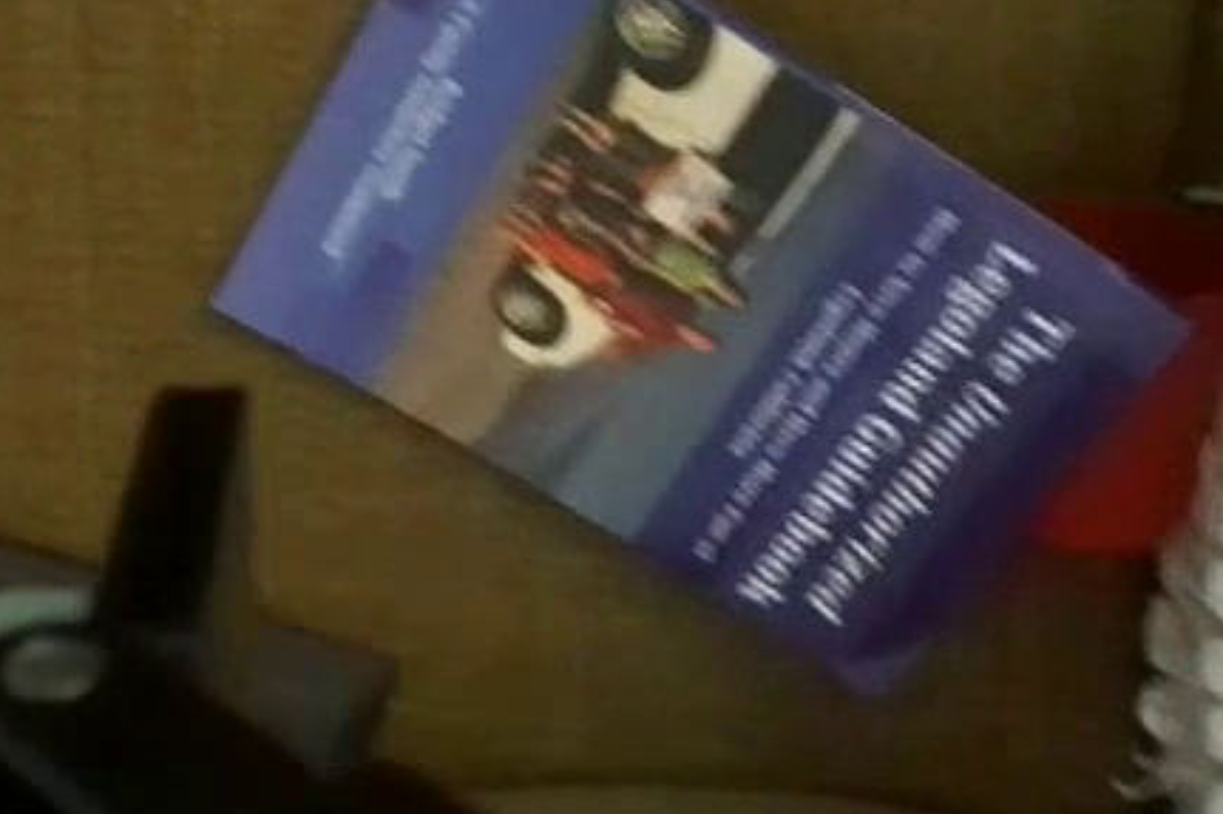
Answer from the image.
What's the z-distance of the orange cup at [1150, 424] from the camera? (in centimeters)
about 56.7 centimeters
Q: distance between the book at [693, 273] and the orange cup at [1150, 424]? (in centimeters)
about 13.0 centimeters
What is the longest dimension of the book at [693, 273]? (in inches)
about 9.0 inches
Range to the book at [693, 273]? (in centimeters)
about 58.3 centimeters
